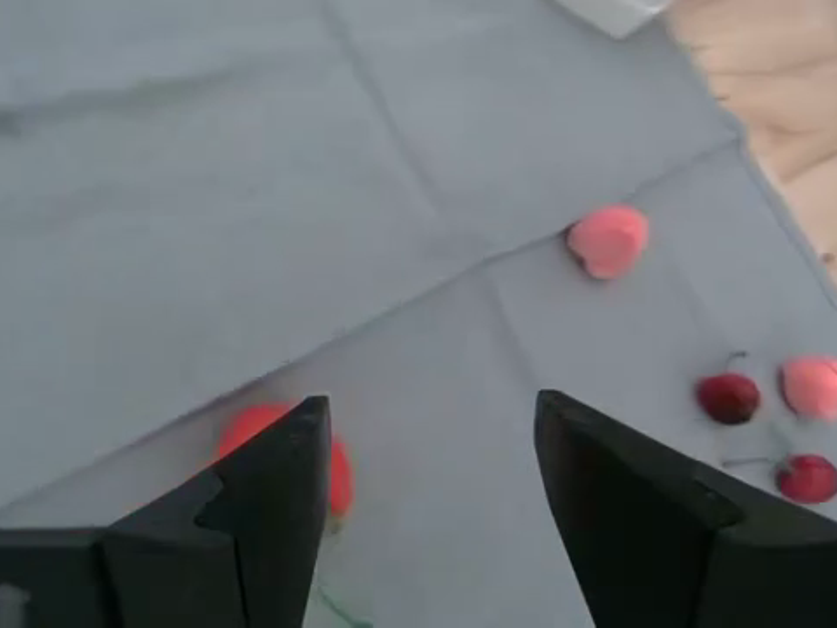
To line up with the red toy fruit @ (804, 473), the gripper must shift right.
Along the gripper's pointing direction, the red toy fruit @ (804, 473) lies ahead of the fingertips by 5 inches.
